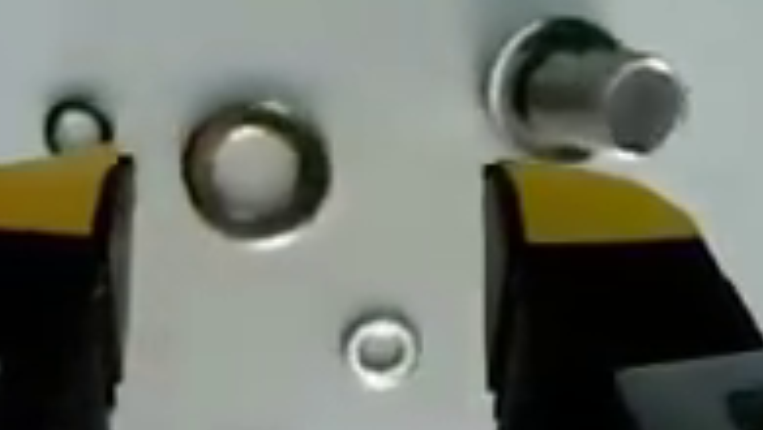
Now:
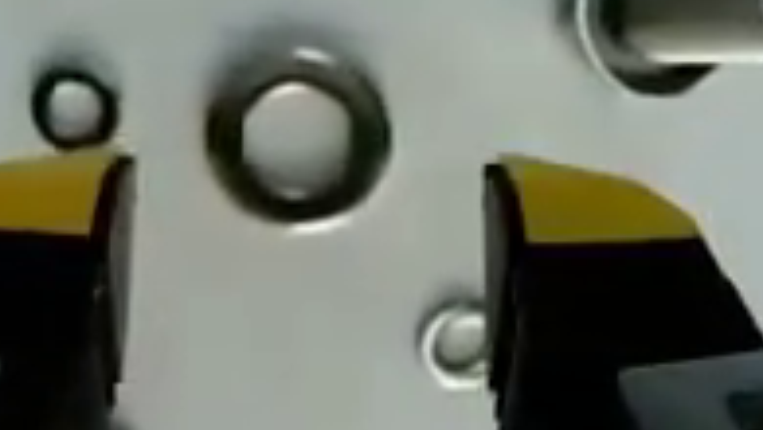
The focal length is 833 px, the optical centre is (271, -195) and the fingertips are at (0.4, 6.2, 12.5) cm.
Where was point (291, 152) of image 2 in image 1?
[247, 183]
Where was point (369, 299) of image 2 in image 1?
[304, 309]
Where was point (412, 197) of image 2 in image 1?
[345, 226]
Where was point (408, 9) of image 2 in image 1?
[353, 73]
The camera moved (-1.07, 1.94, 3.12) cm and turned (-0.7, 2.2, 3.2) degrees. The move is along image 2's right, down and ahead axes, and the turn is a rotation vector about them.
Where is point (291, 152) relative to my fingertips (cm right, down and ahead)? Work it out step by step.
Match in image 1: (247, 183)
Lens distortion: significant, but it mostly cancels in the depth
With the camera's turn undone = (247, 183) rotated by (0.7, -2.2, -3.2) degrees = (236, 173)
Parallax in x = 236 - 291 = -55 px
Pixels from centre = 236 - 271 = -35 px
Depth = (focal length · move right - pixels from centre · move ahead) / parallax = (833 · (-1.07) - (-35) · 3.12) / (-55) = (-891.31 - (-109.2)) / (-55) = -782.11 / (-55) = 14.2 cm
Right of the camera ≈ 0.4 cm
Down from the camera ≈ 6.3 cm
From the fingertips = (right, down, depth) - fingertips = (0.4, 6.3, 14.2) - (0.4, 6.2, 12.5) = (0.0, 0.1, 1.7) cm
Would the fingertips close on that exact spot? no
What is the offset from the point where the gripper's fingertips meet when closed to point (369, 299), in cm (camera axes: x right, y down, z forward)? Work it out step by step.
Match in image 1: (304, 309)
Lens distortion: significant, but it mostly cancels in the depth
With the camera's turn undone = (304, 309) rotated by (0.7, -2.2, -3.2) degrees = (299, 293)
Parallax in x = 299 - 369 = -70 px
Pixels from centre = 299 - 271 = 28 px
Depth = (focal length · move right - pixels from centre · move ahead) / parallax = (833 · (-1.07) - 28 · 3.12) / (-70) = (-891.31 - 87.36) / (-70) = -978.67 / (-70) = 14.0 cm
Right of the camera ≈ 1.9 cm
Down from the camera ≈ 9.5 cm
From the fingertips = (right, down, depth) - fingertips = (1.9, 9.5, 14.0) - (0.4, 6.2, 12.5) = (1.5, 3.3, 1.5) cm
Would the fingertips close on that exact spot? no
